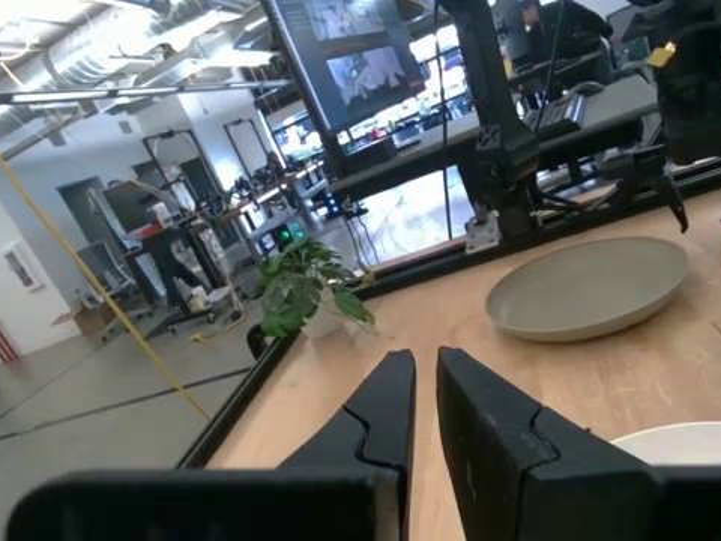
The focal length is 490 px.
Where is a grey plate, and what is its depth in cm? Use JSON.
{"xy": [589, 290], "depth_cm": 50.5}
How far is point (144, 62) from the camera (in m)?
4.19
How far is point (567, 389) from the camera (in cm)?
39.0
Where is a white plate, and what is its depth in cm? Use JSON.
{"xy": [693, 442], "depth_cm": 27.7}
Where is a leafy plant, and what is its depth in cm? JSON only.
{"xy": [305, 271], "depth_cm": 67.0}
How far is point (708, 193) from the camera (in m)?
0.61
